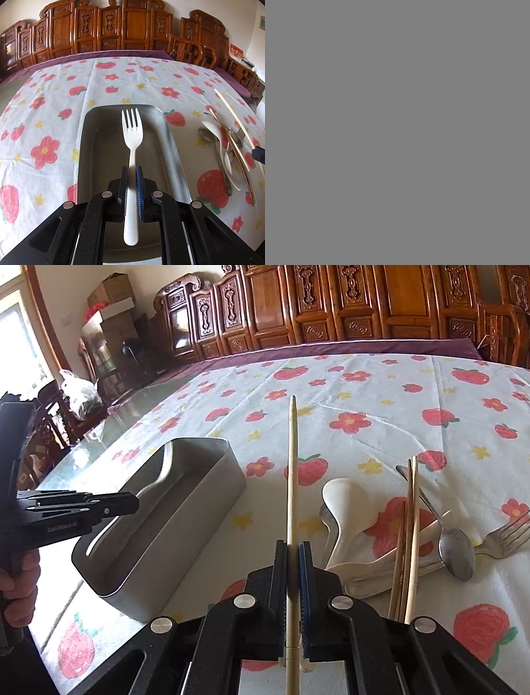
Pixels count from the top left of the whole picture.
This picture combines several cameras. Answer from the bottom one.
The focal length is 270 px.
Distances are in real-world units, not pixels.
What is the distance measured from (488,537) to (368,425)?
0.695 ft

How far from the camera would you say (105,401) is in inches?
60.35

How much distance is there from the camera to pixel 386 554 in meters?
0.183

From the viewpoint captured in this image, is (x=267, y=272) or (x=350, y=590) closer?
(x=350, y=590)

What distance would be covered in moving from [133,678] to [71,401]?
7.209ft

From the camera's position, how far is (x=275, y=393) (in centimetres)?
48.9

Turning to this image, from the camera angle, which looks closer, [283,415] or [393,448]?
[393,448]

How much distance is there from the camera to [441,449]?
25.3cm

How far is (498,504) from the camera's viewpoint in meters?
0.176

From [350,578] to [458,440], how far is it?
0.721 feet

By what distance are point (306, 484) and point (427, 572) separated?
0.154 meters

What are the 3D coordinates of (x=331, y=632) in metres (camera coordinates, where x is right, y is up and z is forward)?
(0.019, -0.045, 0.068)

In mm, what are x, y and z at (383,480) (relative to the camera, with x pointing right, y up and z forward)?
(119, -1, 249)

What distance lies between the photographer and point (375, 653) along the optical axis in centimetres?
5.3

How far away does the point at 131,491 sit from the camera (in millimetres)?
304

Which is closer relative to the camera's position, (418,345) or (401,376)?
(401,376)

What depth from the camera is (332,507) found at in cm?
20.7
